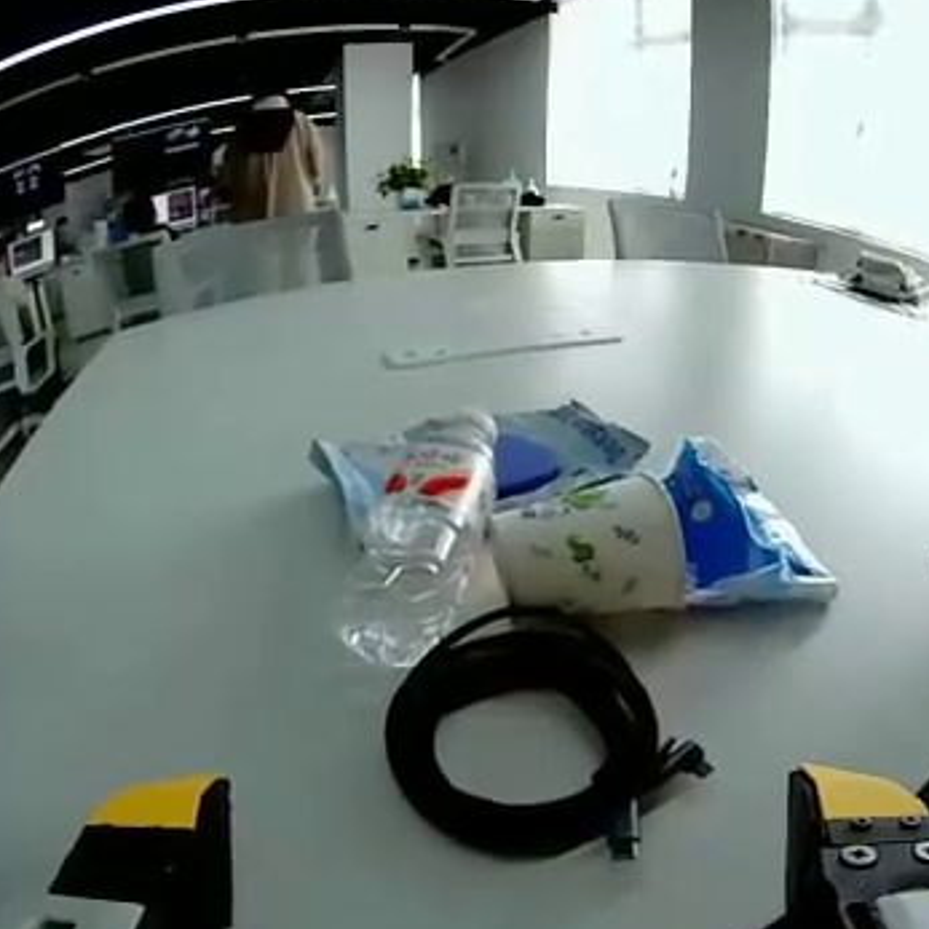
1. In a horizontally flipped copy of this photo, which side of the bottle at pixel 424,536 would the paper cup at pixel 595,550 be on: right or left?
left
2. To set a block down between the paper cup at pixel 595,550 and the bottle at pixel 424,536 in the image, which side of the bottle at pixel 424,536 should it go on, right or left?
right
